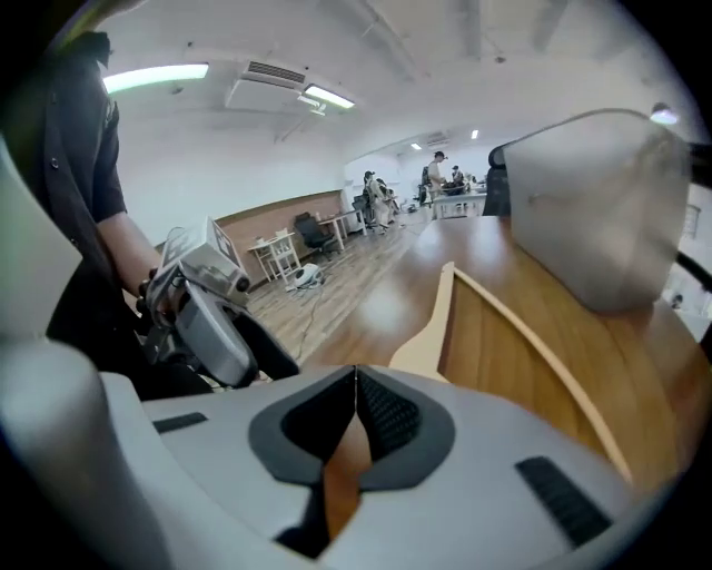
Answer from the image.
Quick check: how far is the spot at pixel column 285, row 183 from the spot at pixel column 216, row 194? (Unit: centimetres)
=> 144.2 centimetres
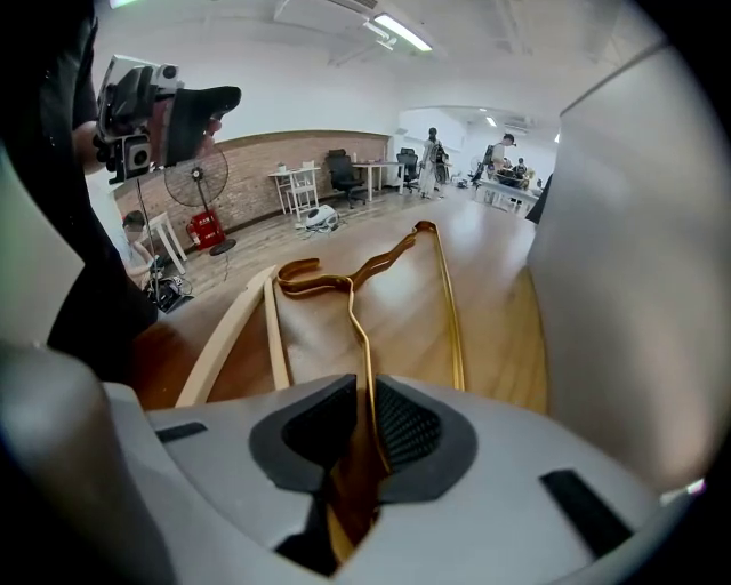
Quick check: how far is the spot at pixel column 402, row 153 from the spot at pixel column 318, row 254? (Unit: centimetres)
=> 455.2 centimetres
